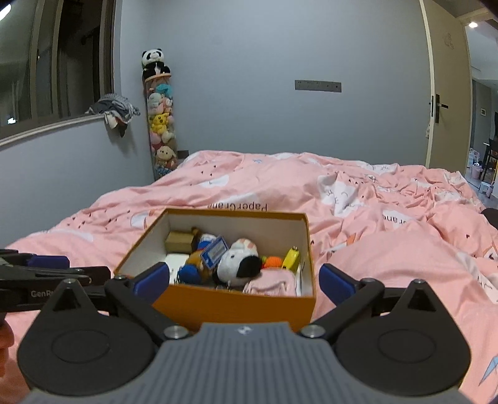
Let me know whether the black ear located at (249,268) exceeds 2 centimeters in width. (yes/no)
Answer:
Yes.
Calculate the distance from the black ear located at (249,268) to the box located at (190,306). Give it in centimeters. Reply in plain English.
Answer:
Measured point to point, the black ear located at (249,268) and the box located at (190,306) are 12.2 centimeters apart.
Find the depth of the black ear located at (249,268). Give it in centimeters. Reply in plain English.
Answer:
The black ear located at (249,268) sits 38.4 centimeters from the camera.
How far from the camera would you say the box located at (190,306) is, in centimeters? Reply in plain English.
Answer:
In camera coordinates, the box located at (190,306) has a depth of 30.4 centimeters.
